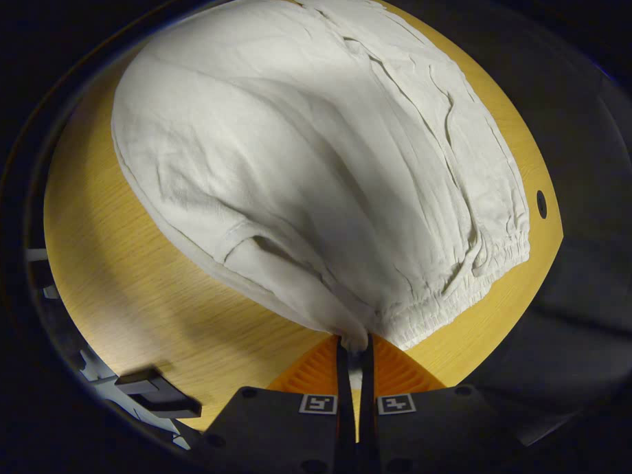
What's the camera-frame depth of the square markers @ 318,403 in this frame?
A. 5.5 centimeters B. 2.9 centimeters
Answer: A. 5.5 centimeters
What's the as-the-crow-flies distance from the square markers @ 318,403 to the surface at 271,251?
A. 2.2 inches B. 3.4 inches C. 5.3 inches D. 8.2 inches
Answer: B. 3.4 inches
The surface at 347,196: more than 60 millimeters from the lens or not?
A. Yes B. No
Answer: A. Yes
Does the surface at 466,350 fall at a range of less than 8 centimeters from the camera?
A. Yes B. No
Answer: B. No
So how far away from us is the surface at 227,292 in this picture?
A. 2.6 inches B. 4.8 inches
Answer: B. 4.8 inches
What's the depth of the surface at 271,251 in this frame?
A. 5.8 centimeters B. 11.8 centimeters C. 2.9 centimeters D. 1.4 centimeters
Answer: B. 11.8 centimeters
